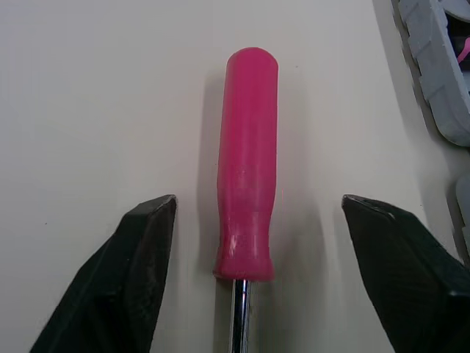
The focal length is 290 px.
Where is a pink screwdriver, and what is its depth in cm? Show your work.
Location: (247, 161)
Edge pixels: (217, 199), (274, 201)
Size in pixels = √((274 − 217)² + (201 − 199)²) = 57 px
Physical size ≈ 1.9 cm
Depth = focal length × physical size / size in pixels = 290 × 1.9 / 57 = 9.7 cm
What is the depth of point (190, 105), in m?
0.121
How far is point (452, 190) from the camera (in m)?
0.125
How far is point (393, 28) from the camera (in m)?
0.160
